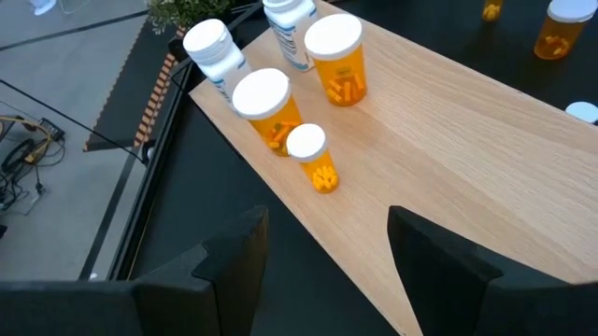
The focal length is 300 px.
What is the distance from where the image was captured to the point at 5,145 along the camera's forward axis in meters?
2.433

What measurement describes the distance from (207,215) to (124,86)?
2374 millimetres

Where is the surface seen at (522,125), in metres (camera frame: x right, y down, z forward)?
(0.165, -0.034, 0.223)

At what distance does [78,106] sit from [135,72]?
0.547 m

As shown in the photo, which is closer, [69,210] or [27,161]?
[69,210]

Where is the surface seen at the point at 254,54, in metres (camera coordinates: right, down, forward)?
(-0.056, -0.139, 0.359)

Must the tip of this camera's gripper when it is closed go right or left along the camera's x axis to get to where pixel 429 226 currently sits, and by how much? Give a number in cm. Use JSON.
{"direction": "right", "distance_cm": 2.7}

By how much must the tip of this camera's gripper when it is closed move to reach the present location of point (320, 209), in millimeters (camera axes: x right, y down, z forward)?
(5, 12, 131)

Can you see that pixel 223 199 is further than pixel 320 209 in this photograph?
Yes

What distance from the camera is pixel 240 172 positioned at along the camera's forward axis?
0.468 metres

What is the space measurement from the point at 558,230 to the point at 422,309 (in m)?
0.163

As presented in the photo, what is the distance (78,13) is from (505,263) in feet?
14.591

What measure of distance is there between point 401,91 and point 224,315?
254 mm

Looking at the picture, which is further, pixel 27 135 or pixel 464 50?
pixel 27 135

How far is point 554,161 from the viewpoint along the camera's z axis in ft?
0.673

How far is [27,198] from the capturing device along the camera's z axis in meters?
2.079

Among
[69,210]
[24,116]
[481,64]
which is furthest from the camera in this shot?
[24,116]

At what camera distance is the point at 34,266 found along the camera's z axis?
69.43 inches

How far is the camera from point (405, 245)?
0.303 ft

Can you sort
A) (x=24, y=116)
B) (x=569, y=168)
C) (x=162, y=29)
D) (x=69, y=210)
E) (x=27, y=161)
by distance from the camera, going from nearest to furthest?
(x=569, y=168)
(x=162, y=29)
(x=69, y=210)
(x=27, y=161)
(x=24, y=116)

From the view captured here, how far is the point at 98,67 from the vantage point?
8.586 feet

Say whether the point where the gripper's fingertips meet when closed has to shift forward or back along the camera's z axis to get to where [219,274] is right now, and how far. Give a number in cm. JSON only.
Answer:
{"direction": "back", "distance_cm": 4.8}

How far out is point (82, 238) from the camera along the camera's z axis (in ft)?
5.737

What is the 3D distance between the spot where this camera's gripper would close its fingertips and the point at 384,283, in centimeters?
11.7

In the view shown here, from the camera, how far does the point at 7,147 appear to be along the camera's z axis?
7.896ft

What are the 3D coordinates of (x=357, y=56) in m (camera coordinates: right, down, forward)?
(0.044, -0.091, 0.238)

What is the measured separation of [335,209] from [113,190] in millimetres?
2003
